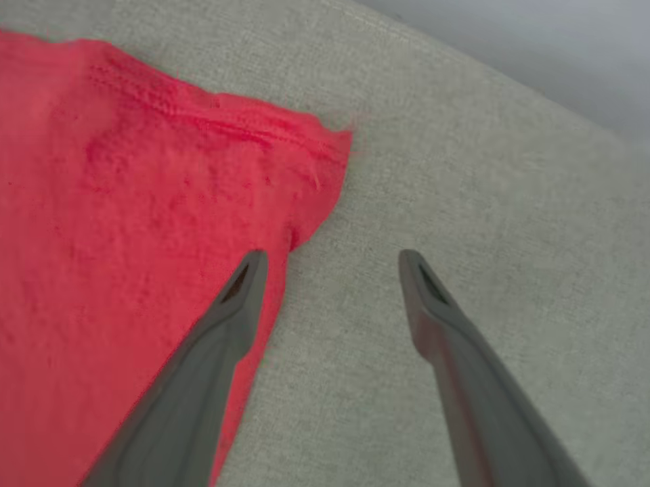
> Distance from camera to the surface at 126,295: does it exceed 10 centimetres? Yes or no?
Yes.
> Distance from camera to the surface at 360,157: does it exceed 30 centimetres? Yes or no?
No.
> Distance from camera to the surface at 360,148: does it exceed 7 centimetres? Yes or no?
Yes.
> Distance from camera to the surface at 28,433: does it exceed 30 centimetres? Yes or no?
No.
> Distance from camera to the surface at 127,66: does it exceed 6 centimetres? Yes or no?
Yes.
> Distance from camera to the surface at 495,199: does it exceed 30 centimetres? Yes or no?
No.
> How far apart are the surface at 360,157 and the surface at 360,148 in real space, point to point?
Approx. 0.5 centimetres.
